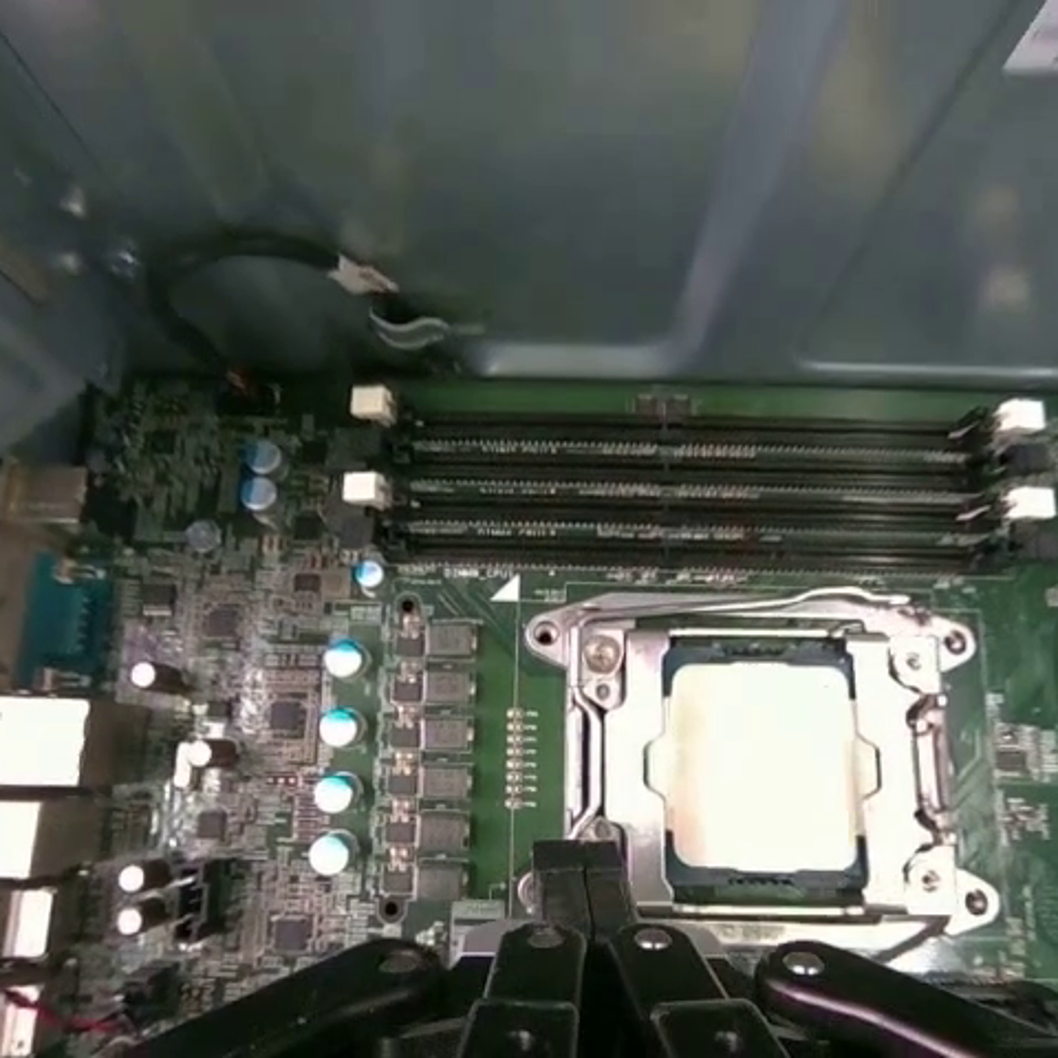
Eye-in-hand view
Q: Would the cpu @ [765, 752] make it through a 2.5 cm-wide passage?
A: No.
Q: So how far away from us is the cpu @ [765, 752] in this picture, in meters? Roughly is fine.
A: 0.19 m.
